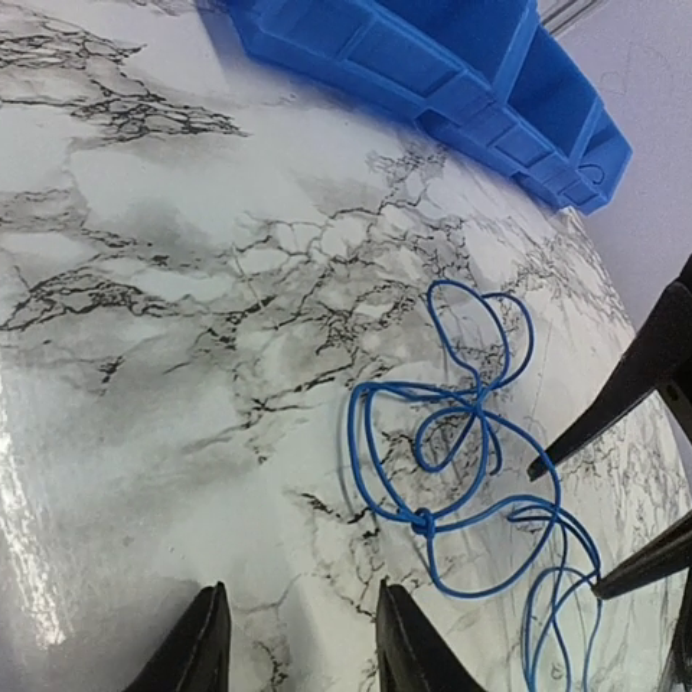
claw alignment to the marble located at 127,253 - left by 4.6 cm, up by 6.1 cm
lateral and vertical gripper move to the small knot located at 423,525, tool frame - right by 3.8 cm, down by 2.1 cm
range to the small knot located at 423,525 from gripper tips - 6.3 cm
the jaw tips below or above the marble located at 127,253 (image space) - below
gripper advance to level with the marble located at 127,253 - 5.9 cm
